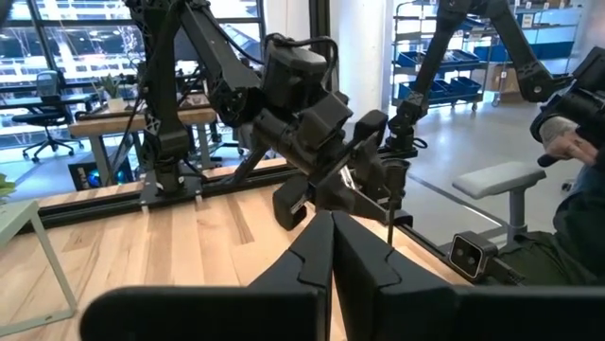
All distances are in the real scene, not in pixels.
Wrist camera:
> Please estimate how far pixel (131, 270) lies from pixel (263, 100). Roughly is fine.
~14 in.
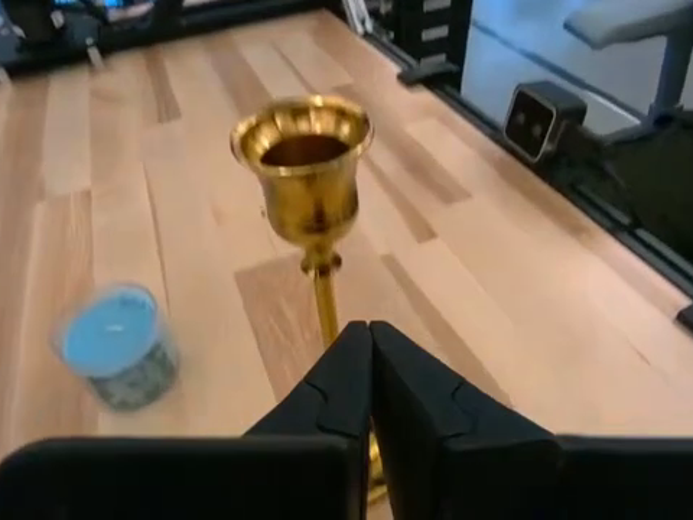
> Please estimate how far pixel (631, 298) lies from pixel (39, 249). Roughly is fine.
~16 in.
